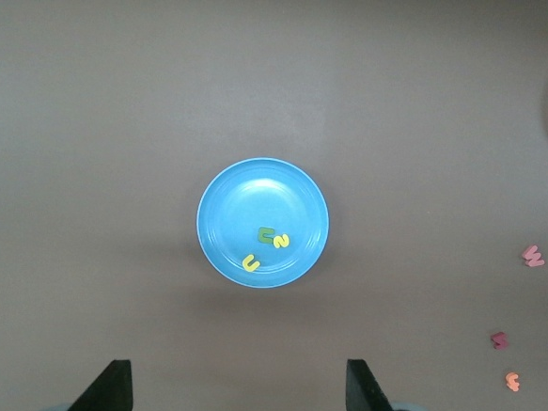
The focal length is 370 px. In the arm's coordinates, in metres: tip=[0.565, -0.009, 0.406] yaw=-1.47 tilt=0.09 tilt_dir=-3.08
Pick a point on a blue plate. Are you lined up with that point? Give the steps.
Blue plate: at (263, 218)
Going straight down, the gripper lands at: (257, 222)
Gap right in the image ≈ 0.010 m
Gap up in the image ≈ 0.006 m
Image right, in the arm's axes = (cos(yaw), sin(yaw)) = (cos(-1.47), sin(-1.47)) = (0.101, -0.995)
Image up, in the arm's axes = (-sin(yaw), cos(yaw)) = (0.995, 0.101)
Move = gap right * image right + gap up * image up = 0.010 * (0.101, -0.995) + 0.006 * (0.995, 0.101) = (0.007, -0.009) m
Goal = tip + move = (0.565, -0.009) + (0.007, -0.009) = (0.572, -0.018) m
Length of the move = sqrt(0.007^2 + (-0.009)^2) = 0.011 m
Lined up (within 0.02 m)? 0.011 < 0.02, so yes
